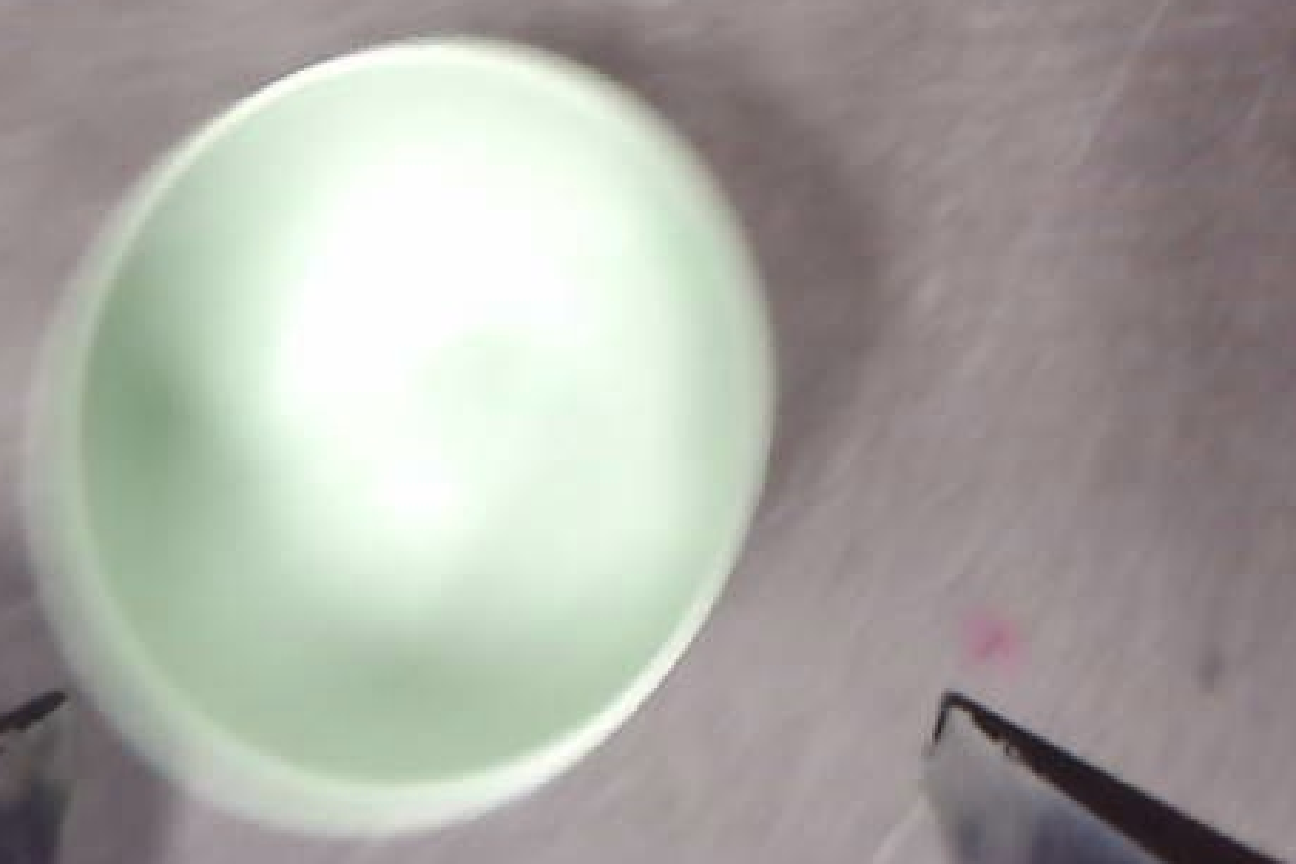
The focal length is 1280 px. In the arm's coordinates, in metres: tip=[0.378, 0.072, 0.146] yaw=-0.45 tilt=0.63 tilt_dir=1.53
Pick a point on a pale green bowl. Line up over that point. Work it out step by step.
Pale green bowl: at (402, 419)
Going straight down, the gripper lands at: (686, 735)
Gap right in the image ≈ -0.062 m
Gap up in the image ≈ 0.069 m
Image right, in the arm's axes = (cos(yaw), sin(yaw)) = (cos(-0.45), sin(-0.45)) = (0.900, -0.435)
Image up, in the arm's axes = (-sin(yaw), cos(yaw)) = (0.435, 0.900)
Move = gap right × image right + gap up × image up = -0.062 × (0.900, -0.435) + 0.069 × (0.435, 0.900) = (-0.026, 0.089) m
Target = tip + move = (0.378, 0.072) + (-0.026, 0.089) = (0.352, 0.161) m
Distance to move = √((-0.026)² + 0.089²) = 0.093 m
Already lined up (within 0.02 m)? 0.093 ≥ 0.02, so no
